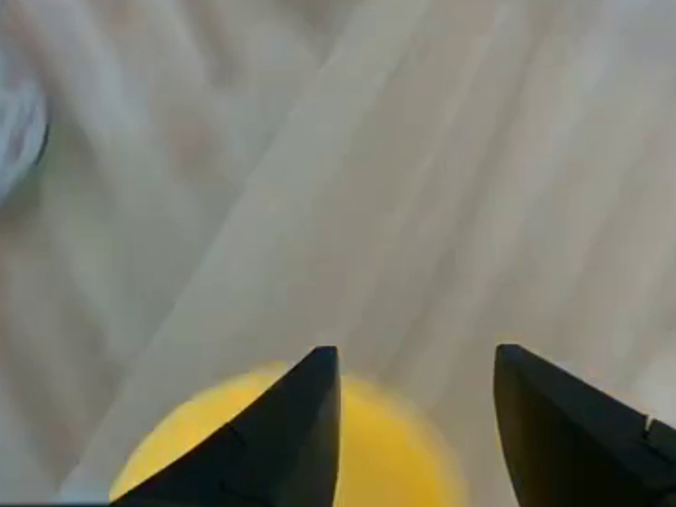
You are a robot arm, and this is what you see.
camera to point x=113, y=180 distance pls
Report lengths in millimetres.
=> Roughly 443 millimetres from the viewpoint.
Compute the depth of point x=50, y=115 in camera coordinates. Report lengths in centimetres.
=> 45.6 centimetres from the camera.
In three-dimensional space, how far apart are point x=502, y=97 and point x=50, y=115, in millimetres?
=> Roughly 333 millimetres.
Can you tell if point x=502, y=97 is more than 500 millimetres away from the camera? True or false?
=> false
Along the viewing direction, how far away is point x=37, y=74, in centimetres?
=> 46.5 centimetres or so.
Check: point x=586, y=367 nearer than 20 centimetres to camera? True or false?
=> false
